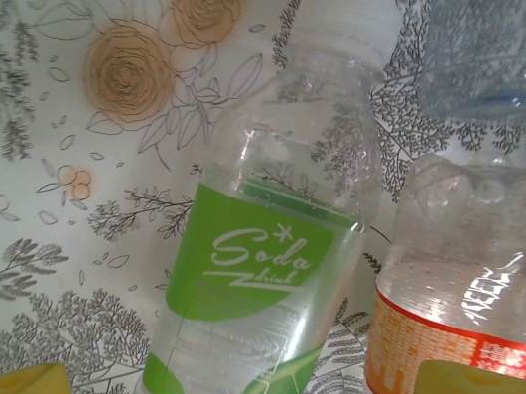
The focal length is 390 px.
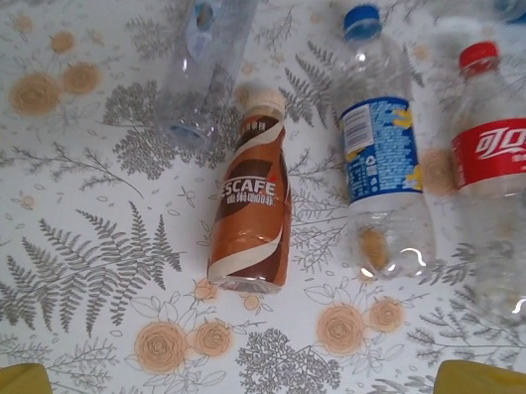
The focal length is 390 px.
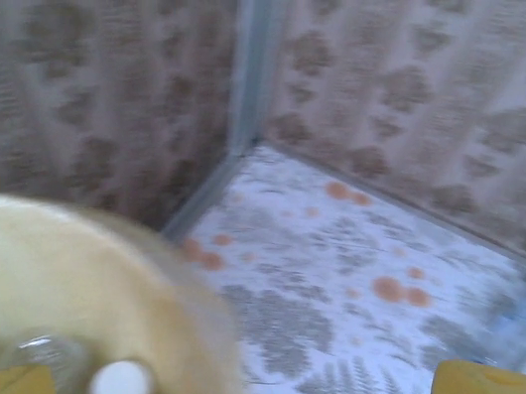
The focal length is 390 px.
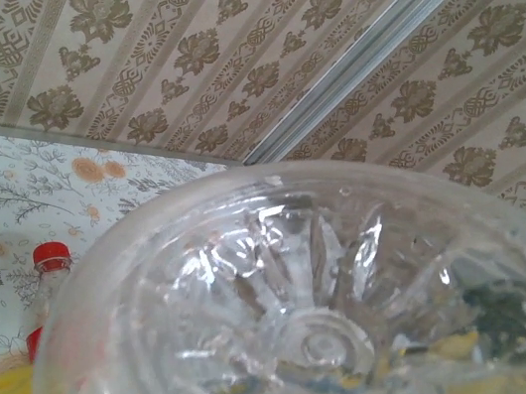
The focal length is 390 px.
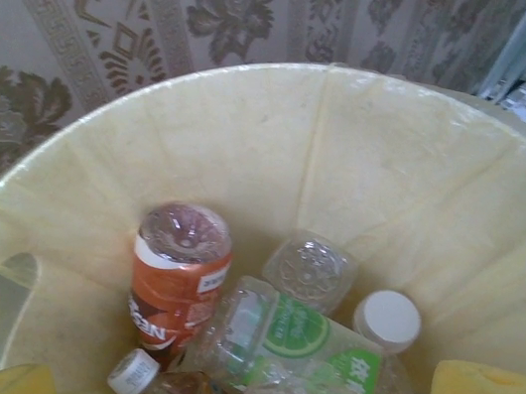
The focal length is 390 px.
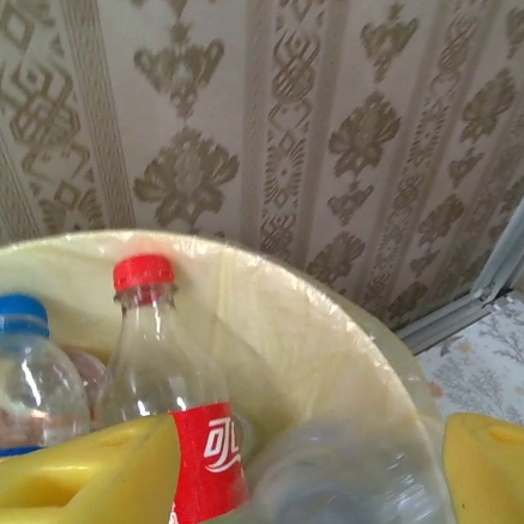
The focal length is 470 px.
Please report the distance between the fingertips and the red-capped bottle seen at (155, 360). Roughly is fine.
Approximately 15 centimetres
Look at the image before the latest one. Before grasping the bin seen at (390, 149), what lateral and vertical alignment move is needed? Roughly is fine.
Right by 8 centimetres, then up by 3 centimetres
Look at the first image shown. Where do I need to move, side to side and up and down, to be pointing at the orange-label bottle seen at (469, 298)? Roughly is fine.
Right by 7 centimetres, then up by 1 centimetre
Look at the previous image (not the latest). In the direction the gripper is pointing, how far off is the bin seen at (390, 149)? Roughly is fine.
Approximately 13 centimetres
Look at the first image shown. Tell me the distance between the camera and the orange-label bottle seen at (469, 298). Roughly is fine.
Approximately 11 centimetres
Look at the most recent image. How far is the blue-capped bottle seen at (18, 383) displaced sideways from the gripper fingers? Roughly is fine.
Left by 14 centimetres
